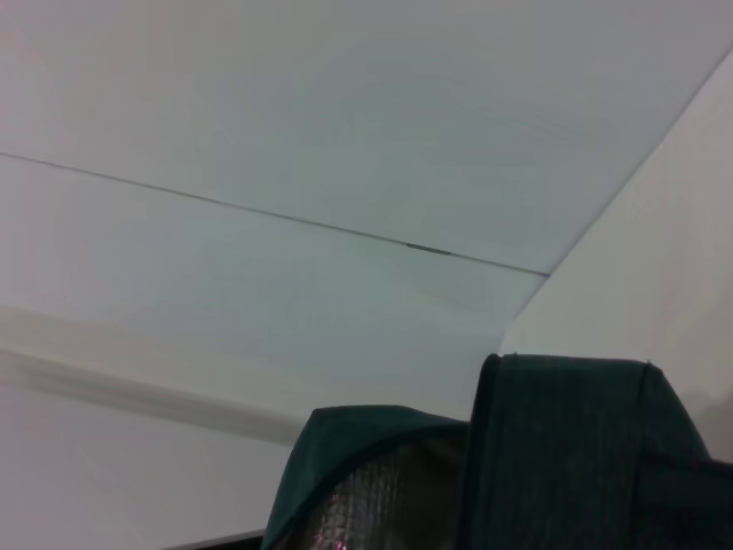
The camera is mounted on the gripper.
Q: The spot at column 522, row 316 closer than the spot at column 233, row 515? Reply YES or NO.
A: YES
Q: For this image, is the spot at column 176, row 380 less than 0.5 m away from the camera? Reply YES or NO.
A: NO
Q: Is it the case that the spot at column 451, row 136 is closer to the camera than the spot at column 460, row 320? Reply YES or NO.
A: YES
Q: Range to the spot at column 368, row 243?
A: 0.707 m
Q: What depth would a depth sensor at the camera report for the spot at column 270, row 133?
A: 0.588 m
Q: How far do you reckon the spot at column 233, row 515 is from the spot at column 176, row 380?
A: 0.337 m
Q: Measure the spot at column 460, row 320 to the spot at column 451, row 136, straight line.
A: 0.313 m
